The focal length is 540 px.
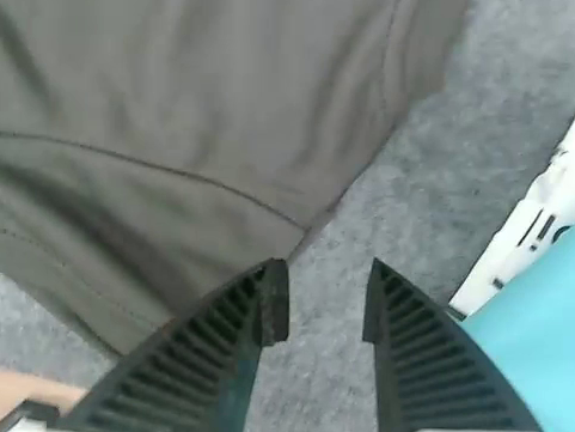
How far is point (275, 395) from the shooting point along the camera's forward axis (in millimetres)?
244

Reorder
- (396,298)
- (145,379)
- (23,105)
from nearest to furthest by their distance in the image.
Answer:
(145,379)
(396,298)
(23,105)

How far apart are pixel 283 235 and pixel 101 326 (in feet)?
0.27

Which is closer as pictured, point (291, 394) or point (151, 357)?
point (151, 357)

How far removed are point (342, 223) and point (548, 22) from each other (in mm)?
122

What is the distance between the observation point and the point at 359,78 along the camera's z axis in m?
0.22

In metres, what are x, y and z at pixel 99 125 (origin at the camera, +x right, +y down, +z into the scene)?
(-0.071, -0.035, 0.209)

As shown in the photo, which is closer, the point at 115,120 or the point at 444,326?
the point at 444,326

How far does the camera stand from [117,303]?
226 mm

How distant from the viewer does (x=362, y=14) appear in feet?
0.69

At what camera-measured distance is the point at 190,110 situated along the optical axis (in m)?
0.21

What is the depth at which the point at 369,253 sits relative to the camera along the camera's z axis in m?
0.23

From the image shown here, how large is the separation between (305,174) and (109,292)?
0.09 meters

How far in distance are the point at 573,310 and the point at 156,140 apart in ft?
0.56

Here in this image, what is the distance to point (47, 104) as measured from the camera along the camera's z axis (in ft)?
0.67

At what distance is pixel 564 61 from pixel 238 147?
14.5 centimetres

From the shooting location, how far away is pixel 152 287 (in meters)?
0.23

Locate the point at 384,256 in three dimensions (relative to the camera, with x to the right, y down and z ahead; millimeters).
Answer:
(42, 18, 236)

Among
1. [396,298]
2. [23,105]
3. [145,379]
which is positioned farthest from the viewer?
[23,105]

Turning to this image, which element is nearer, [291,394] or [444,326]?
[444,326]

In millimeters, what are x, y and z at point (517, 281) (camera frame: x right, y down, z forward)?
(85, 24, 200)

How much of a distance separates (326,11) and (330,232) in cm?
9.0

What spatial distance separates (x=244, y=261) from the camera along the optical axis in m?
0.23
